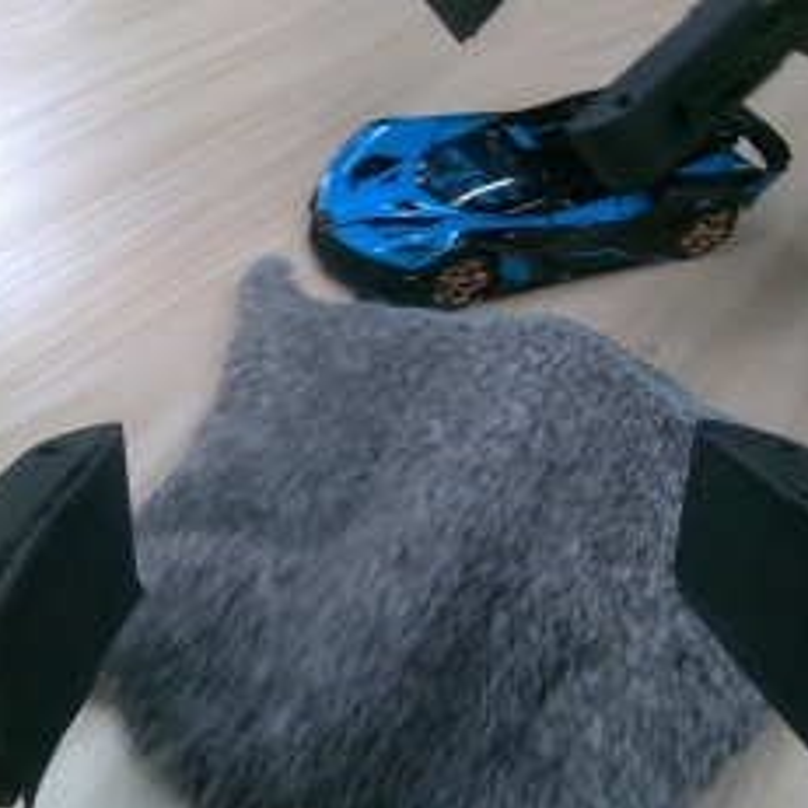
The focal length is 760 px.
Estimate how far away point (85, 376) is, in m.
0.205
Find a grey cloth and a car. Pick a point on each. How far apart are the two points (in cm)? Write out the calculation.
Grey cloth: at (417, 662), depth ≈ 12.6 cm
Car: at (470, 215), depth ≈ 22.3 cm
Offset in the image plane ≈ 10.4 cm
Depth offset = 22.3 - 12.6 = 9.7 cm
Distance = sqrt(offset in the image plane^2 + depth offset^2) = sqrt(10.4^2 + 9.7^2) = 14.2 cm
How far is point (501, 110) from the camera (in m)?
0.304
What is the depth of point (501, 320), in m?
0.187
